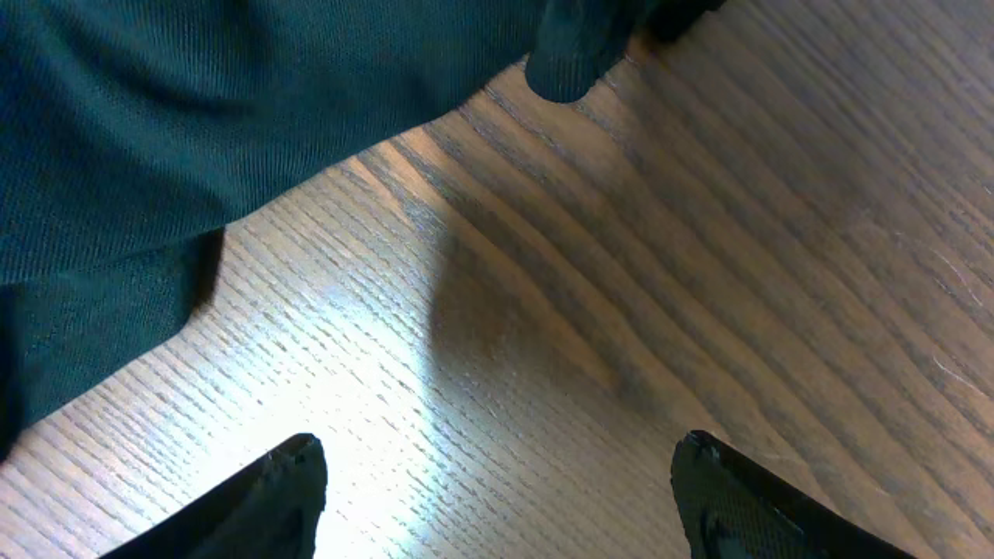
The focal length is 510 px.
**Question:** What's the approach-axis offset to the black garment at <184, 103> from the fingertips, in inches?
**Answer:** 2.1 inches

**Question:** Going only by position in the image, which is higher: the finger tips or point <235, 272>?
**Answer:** point <235, 272>

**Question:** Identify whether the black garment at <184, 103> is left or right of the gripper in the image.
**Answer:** left

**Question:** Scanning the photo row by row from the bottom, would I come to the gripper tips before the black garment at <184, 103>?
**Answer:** yes

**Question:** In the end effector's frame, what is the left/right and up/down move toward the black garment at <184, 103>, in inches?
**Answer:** 2.9 inches left, 2.3 inches up

